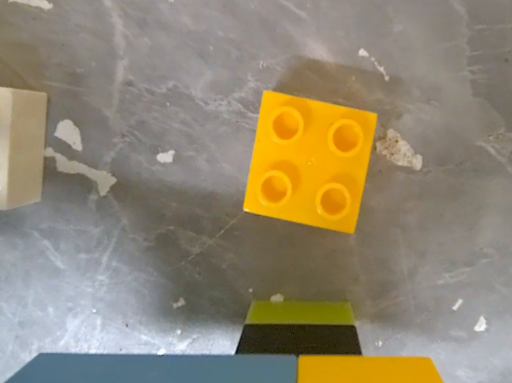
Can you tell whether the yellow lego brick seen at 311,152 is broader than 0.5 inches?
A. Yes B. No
A. Yes
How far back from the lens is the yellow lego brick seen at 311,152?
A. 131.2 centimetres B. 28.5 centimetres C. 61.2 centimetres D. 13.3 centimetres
D. 13.3 centimetres
